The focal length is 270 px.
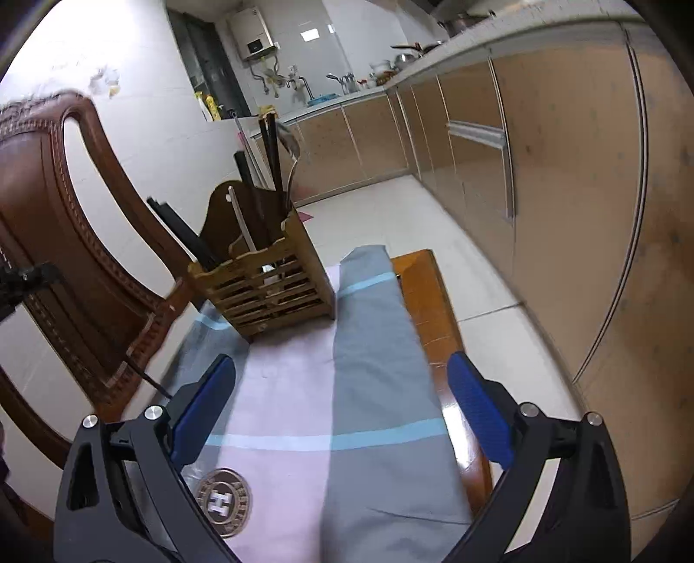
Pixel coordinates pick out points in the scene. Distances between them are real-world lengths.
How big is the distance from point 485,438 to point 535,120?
0.576 m

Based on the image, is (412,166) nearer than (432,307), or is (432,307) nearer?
(432,307)

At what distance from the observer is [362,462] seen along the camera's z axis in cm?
17.6

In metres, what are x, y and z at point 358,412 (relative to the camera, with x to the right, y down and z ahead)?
(0.013, 0.117, 0.218)

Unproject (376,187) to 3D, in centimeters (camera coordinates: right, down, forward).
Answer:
(26.9, -76.8, 206.4)

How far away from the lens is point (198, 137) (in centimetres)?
116.8

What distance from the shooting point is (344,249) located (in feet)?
4.633

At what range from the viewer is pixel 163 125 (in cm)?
88.3

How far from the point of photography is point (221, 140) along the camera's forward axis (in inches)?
54.93

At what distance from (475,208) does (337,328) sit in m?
0.839

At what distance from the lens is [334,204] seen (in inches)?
79.98

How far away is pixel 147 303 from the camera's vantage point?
1.072 feet

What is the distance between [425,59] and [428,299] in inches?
36.46

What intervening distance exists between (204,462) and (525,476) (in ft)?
1.016

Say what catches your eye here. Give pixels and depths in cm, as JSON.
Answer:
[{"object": "spoon", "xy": [291, 147], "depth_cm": 27.9}]

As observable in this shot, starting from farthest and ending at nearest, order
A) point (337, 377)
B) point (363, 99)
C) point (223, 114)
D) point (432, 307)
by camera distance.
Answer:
1. point (363, 99)
2. point (223, 114)
3. point (432, 307)
4. point (337, 377)

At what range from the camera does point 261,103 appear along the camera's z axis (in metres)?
2.125

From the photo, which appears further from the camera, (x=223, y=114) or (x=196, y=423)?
(x=223, y=114)
